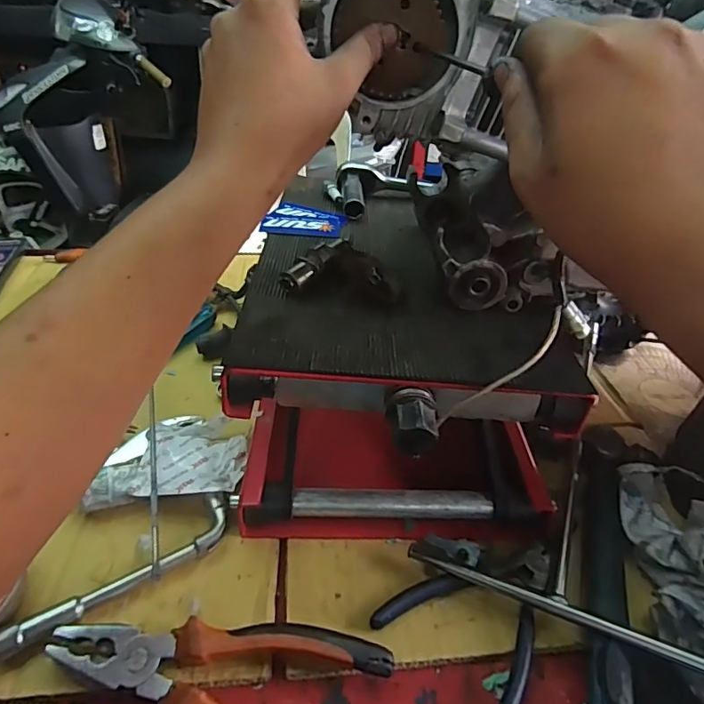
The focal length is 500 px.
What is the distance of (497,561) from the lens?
0.383 m

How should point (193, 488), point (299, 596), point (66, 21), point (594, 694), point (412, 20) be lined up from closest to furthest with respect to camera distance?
point (412, 20), point (594, 694), point (299, 596), point (193, 488), point (66, 21)

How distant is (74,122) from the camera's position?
65.96 inches

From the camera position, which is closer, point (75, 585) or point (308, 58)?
point (308, 58)

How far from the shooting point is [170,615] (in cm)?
34.9

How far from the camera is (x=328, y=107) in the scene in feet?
0.847

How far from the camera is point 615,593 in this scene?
0.354 meters

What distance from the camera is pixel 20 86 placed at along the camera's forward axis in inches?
61.52

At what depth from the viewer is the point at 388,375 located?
12.01 inches

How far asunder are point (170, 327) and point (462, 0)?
9.70 inches

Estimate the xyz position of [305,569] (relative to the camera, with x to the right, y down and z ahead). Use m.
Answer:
(-0.032, 0.148, 0.377)

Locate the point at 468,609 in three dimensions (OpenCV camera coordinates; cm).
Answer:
(7.9, 16.8, 36.2)

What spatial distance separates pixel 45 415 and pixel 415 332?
0.216m

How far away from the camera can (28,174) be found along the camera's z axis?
1.743 metres

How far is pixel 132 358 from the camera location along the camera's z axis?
230mm

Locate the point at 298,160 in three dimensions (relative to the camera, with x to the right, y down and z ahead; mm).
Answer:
(-29, -106, 259)

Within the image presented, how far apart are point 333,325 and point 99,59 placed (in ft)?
5.738

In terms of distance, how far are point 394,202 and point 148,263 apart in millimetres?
352

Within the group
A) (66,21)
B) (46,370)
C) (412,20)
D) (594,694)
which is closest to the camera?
(46,370)

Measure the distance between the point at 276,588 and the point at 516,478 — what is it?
7.58 inches

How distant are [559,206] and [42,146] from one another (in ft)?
6.585

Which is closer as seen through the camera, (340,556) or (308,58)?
(308,58)
